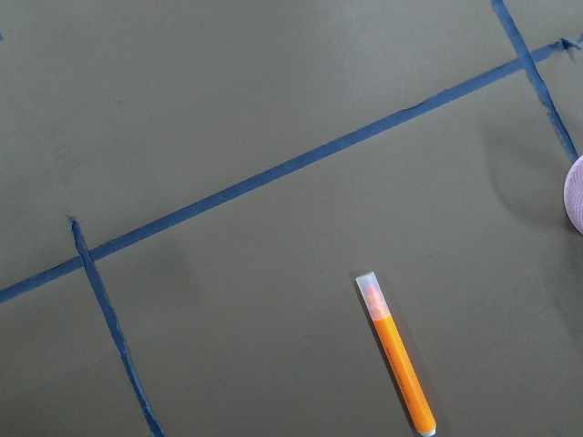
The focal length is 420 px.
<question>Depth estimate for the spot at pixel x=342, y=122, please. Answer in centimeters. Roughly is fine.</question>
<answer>35 cm</answer>
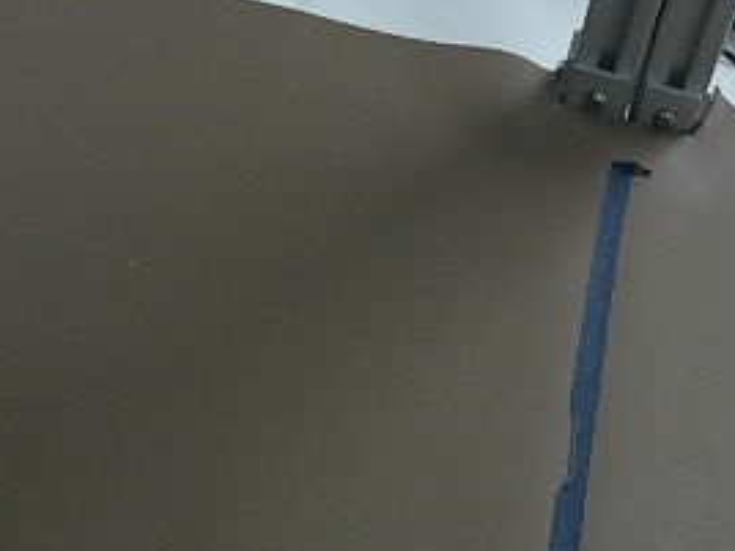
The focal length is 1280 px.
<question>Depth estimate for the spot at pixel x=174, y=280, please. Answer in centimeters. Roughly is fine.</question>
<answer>48 cm</answer>
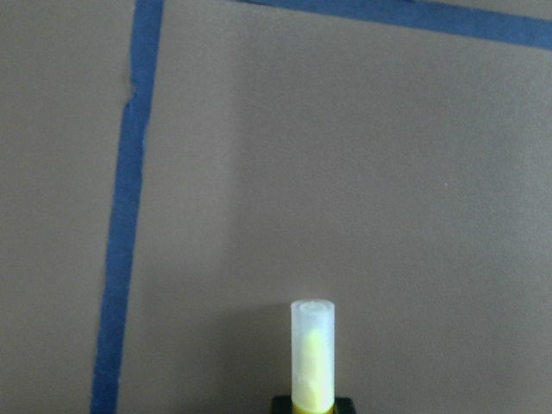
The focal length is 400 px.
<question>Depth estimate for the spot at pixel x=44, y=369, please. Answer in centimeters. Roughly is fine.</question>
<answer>15 cm</answer>
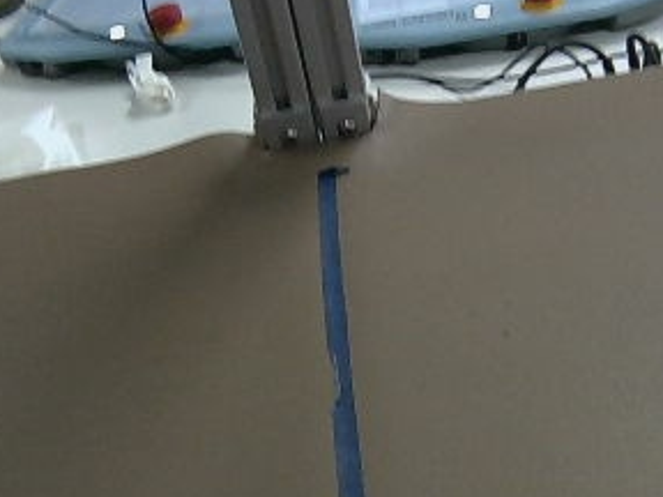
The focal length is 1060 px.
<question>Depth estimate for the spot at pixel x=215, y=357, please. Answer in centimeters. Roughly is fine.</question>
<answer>49 cm</answer>
